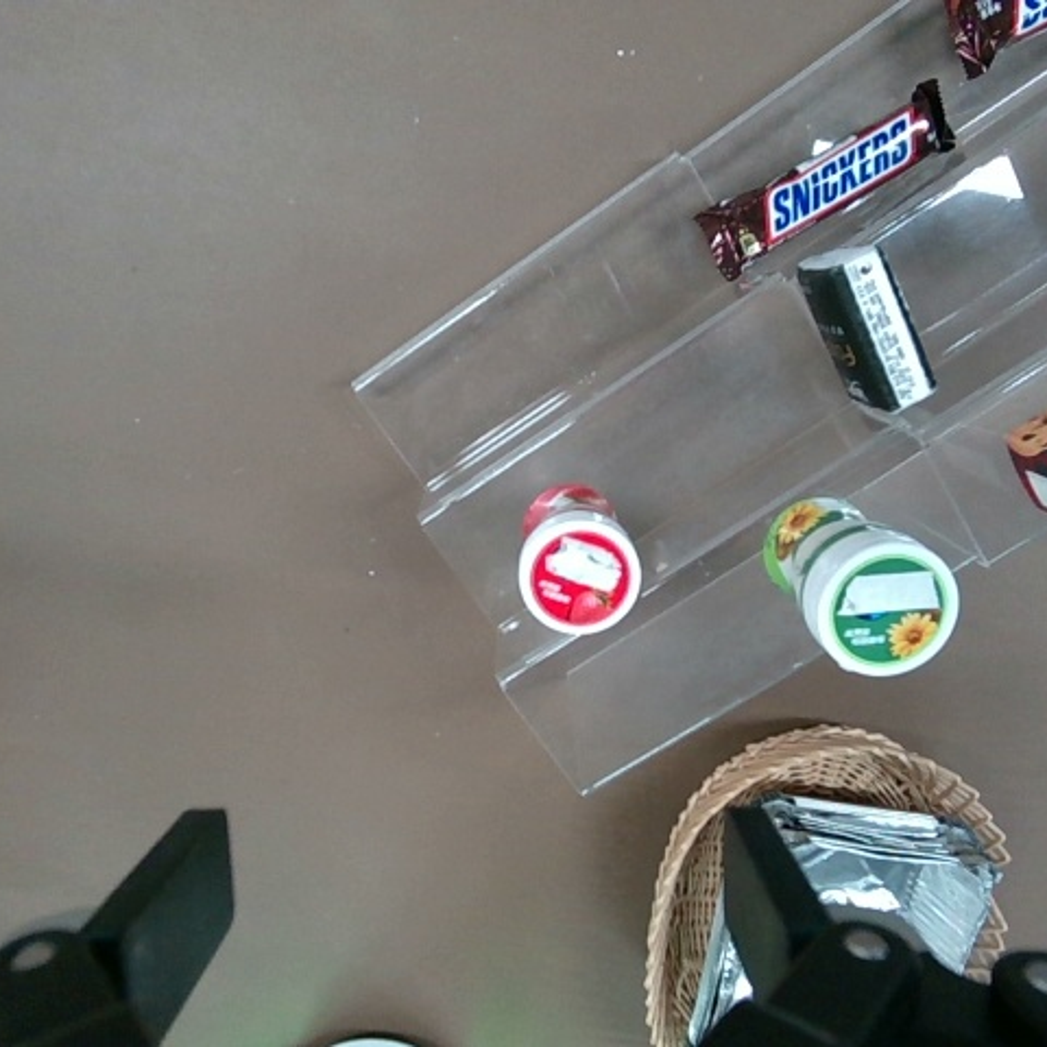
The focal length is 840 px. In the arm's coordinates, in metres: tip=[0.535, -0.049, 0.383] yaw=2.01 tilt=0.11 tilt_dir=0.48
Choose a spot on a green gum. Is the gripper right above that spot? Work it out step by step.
Green gum: pixel (869, 587)
Going straight down, the gripper lands at: (515, 479)
Gap right in the picture ≈ 0.135 m
Gap up in the picture ≈ -0.011 m
Picture right, in the arm's axes = (cos(yaw), sin(yaw)) = (cos(2.01), sin(2.01)) = (-0.425, 0.905)
Picture up, in the arm's axes = (-sin(yaw), cos(yaw)) = (-0.905, -0.425)
Move = gap right · picture right + gap up · picture up = 0.135 · (-0.425, 0.905) + (-0.011) · (-0.905, -0.425) = (-0.047, 0.127) m
Target = tip + move = (0.535, -0.049) + (-0.047, 0.127) = (0.488, 0.078) m
Distance to move = √((-0.047)² + 0.127²) = 0.135 m
Lined up (within 0.02 m)? 0.135 ≥ 0.02, so no
